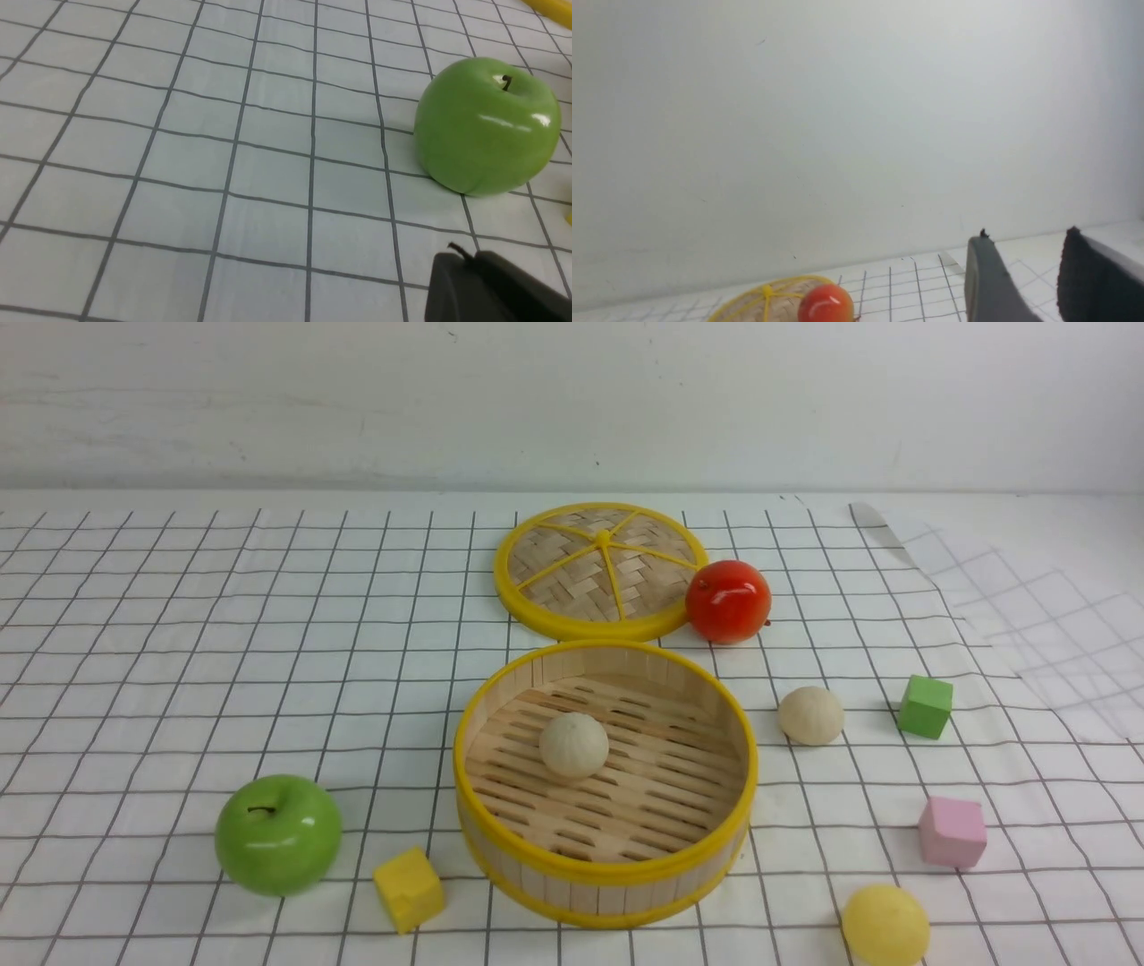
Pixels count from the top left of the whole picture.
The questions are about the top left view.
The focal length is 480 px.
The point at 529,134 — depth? 0.259 metres
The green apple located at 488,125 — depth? 0.261 metres
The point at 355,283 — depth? 0.241 metres
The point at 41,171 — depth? 0.251 metres
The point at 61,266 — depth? 0.217 metres
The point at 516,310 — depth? 0.091 metres
